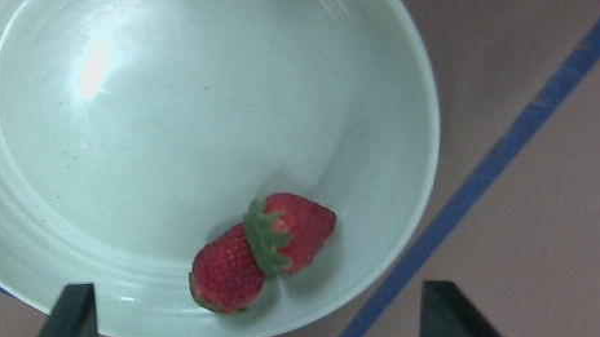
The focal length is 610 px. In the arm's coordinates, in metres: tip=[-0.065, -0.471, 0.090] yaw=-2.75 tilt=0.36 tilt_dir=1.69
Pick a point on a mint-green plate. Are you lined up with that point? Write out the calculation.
Mint-green plate: pixel (136, 47)
Spot straight below the gripper: (270, 142)
Error right in the image ~ -0.048 m
Error up in the image ~ 0.037 m
Image right, in the arm's axes = (cos(yaw), sin(yaw)) = (cos(-2.75), sin(-2.75)) = (-0.924, -0.382)
Image up, in the arm's axes = (-sin(yaw), cos(yaw)) = (0.382, -0.924)
Move = error right * image right + error up * image up = -0.048 * (-0.924, -0.382) + 0.037 * (0.382, -0.924) = (0.058, -0.016) m
New position = tip + move = (-0.065, -0.471) + (0.058, -0.016) = (-0.007, -0.487) m
Length of the move = sqrt(0.058**2 + (-0.016)**2) = 0.060 m
Lined up (within 0.02 m)? 0.060 >= 0.02, so no
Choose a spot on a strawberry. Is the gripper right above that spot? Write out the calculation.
Strawberry: pixel (289, 227)
Spot straight below the gripper: (270, 142)
Error right in the image ~ 0.008 m
Error up in the image ~ -0.024 m
Image right, in the arm's axes = (cos(yaw), sin(yaw)) = (cos(-2.75), sin(-2.75)) = (-0.924, -0.382)
Image up, in the arm's axes = (-sin(yaw), cos(yaw)) = (0.382, -0.924)
Move = error right * image right + error up * image up = 0.008 * (-0.924, -0.382) + (-0.024) * (0.382, -0.924) = (-0.017, 0.019) m
New position = tip + move = (-0.065, -0.471) + (-0.017, 0.019) = (-0.082, -0.452) m
Length of the move = sqrt((-0.017)**2 + 0.019**2) = 0.025 m
Lined up (within 0.02 m)? 0.025 >= 0.02, so no
